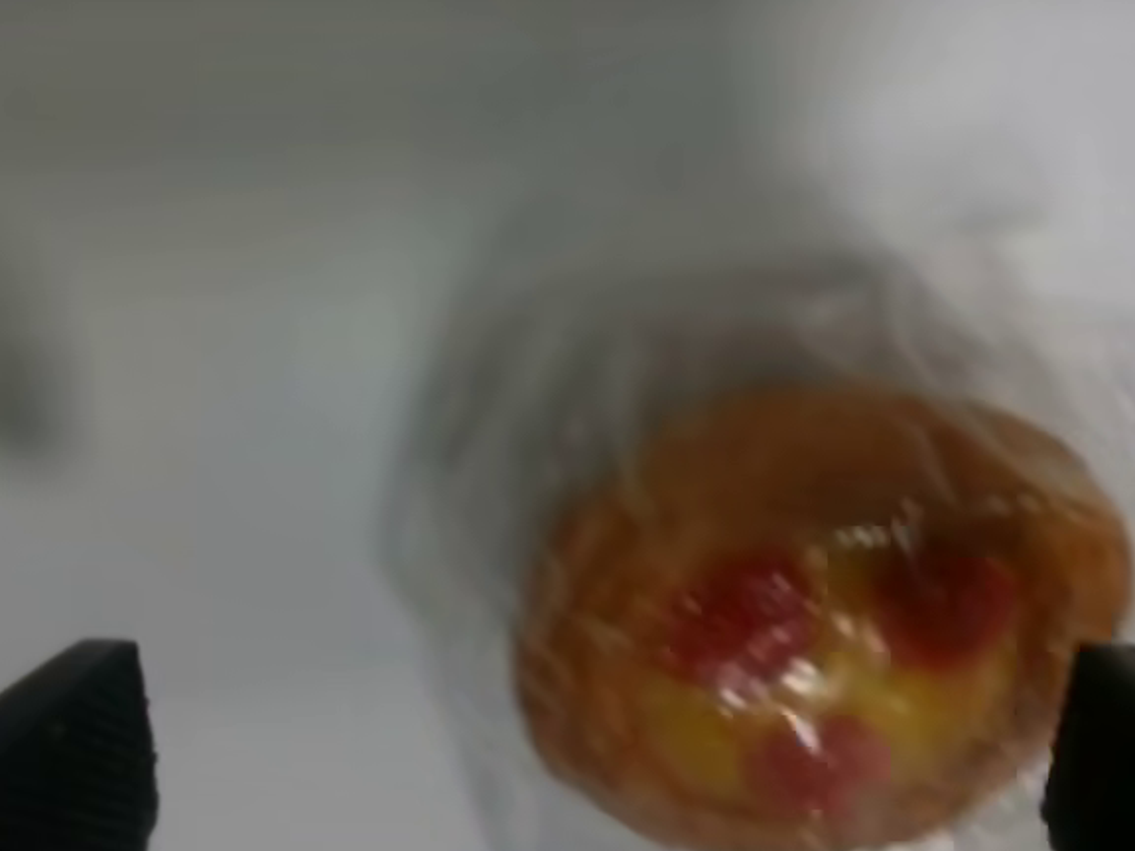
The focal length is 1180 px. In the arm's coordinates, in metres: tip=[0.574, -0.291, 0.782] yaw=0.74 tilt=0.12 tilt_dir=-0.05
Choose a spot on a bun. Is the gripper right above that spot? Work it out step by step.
Bun: at (824, 619)
Spot straight below the gripper: (600, 650)
Gap right in the image ≈ 0.025 m
Gap up in the image ≈ 0.003 m
Image right, in the arm's axes = (cos(yaw), sin(yaw)) = (cos(0.74), sin(0.74)) = (0.738, 0.674)
Image up, in the arm's axes = (-sin(yaw), cos(yaw)) = (-0.674, 0.738)
Move = gap right × image right + gap up × image up = 0.025 × (0.738, 0.674) + 0.003 × (-0.674, 0.738) = (0.016, 0.019) m
New position = tip + move = (0.574, -0.291) + (0.016, 0.019) = (0.590, -0.272) m
Length of the move = √(0.016² + 0.019²) = 0.025 m
Lined up (within 0.02 m)? 0.025 ≥ 0.02, so no
